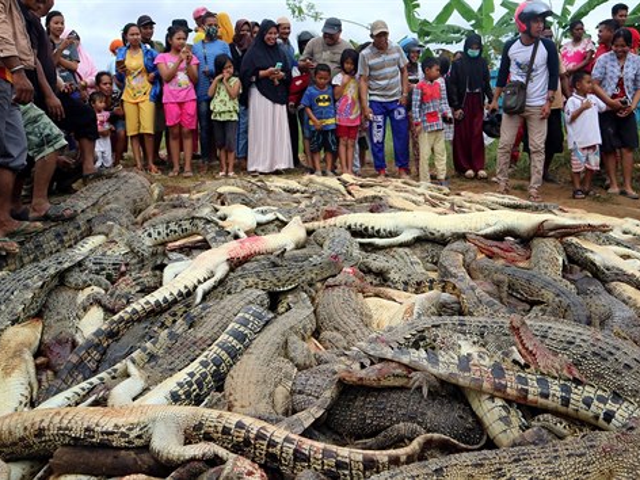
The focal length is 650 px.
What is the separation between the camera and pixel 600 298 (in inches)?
162

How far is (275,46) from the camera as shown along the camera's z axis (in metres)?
9.62

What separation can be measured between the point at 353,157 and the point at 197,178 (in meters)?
2.41

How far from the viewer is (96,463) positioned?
8.90ft

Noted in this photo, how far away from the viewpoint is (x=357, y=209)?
6.40 meters

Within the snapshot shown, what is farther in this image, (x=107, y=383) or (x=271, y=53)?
(x=271, y=53)

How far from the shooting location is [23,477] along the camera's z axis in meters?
2.85

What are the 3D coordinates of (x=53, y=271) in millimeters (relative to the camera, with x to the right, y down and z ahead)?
(-1820, 218, 4500)

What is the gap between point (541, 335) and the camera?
10.4 ft

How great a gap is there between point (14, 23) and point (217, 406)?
10.7 feet

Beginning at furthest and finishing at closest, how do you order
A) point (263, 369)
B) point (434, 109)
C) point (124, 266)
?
point (434, 109)
point (124, 266)
point (263, 369)

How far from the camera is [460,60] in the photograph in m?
10.3

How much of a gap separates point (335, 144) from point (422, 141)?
1319 mm

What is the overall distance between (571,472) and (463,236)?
10.2 feet

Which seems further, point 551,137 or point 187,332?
point 551,137

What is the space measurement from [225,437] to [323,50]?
8.22m

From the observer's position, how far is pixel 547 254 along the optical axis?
15.3 ft

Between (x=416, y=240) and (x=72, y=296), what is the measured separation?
270 cm

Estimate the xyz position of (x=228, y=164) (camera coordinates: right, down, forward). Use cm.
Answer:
(-137, -113, 978)

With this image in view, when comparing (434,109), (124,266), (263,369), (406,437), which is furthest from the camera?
(434,109)

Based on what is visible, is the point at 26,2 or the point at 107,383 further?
the point at 26,2

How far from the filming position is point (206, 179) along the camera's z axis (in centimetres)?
932

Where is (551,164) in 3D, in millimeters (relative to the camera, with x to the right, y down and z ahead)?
(3950, -1286, 11053)
